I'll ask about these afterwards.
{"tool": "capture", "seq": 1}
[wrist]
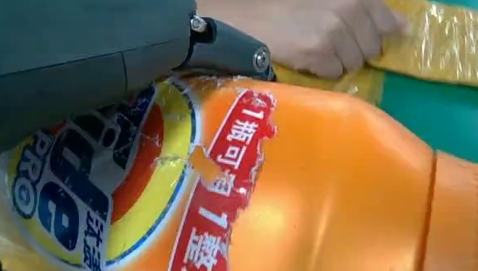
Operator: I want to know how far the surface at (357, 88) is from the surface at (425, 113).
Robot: 2.2 inches.
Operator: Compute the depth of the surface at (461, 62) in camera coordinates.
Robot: 12.4 inches.
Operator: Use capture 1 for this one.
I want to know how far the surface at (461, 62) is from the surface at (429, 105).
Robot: 2.6 inches.
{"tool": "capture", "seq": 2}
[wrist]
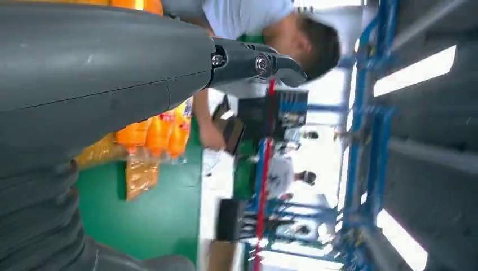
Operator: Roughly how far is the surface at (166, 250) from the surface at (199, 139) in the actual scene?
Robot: 15.2 inches.
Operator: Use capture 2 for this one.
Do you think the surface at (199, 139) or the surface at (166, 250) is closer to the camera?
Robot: The surface at (166, 250).
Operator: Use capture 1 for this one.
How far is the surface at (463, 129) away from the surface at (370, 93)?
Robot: 2.9 inches.
